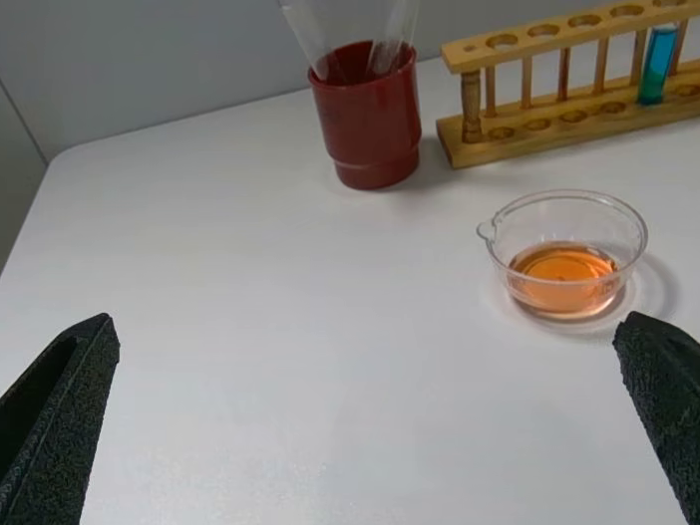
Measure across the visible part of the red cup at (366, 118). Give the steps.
True size ≈ 11.5 cm
Endpoints: (360, 42), (372, 188)
Apparent size = √((372 − 360)² + (188 − 42)²) = 146 px
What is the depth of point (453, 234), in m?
0.46
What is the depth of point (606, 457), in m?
0.31
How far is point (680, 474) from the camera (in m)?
0.10
